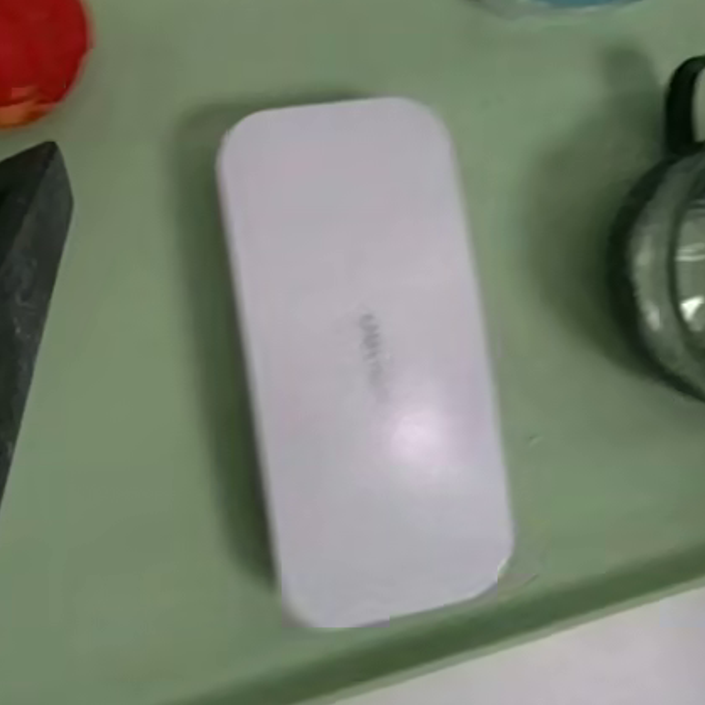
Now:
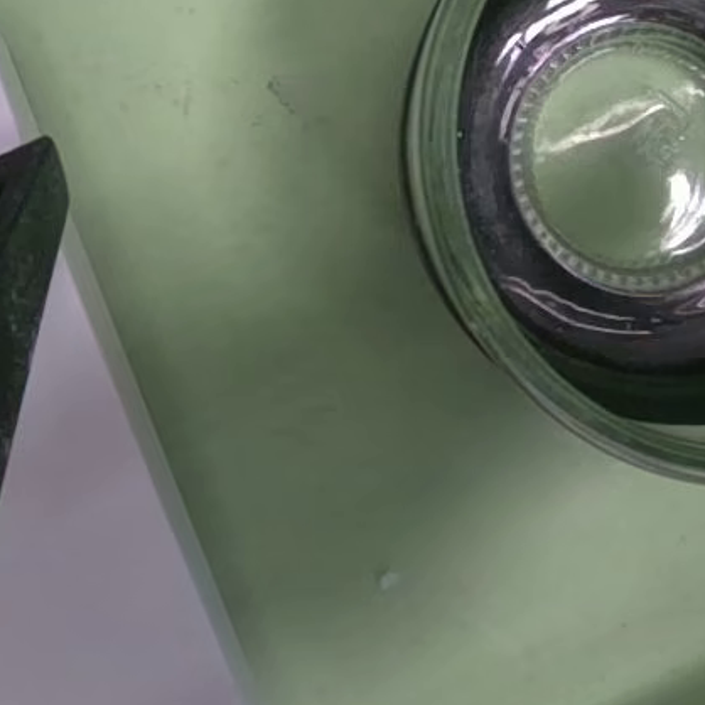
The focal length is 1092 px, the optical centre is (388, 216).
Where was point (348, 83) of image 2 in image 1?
[573, 205]
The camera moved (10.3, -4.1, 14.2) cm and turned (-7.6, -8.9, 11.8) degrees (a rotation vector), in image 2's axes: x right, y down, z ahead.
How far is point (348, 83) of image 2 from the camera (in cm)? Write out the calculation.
In image 1: (573, 205)
Lens distortion: small
With the camera's turn undone = (573, 205) rotated by (7.6, 8.9, -11.8) degrees = (734, -1)
Shift in x = 734 - 348 = 386 px
Pixels from centre = 734 - 388 = 346 px
Depth = (focal length * move right - pixels from centre * move ahead) / shift = (1092 * 10.3 - 346 * 14.2) / 386 = (11247.6 - 4913.2) / 386 = 6334.4 / 386 = 16.4 cm
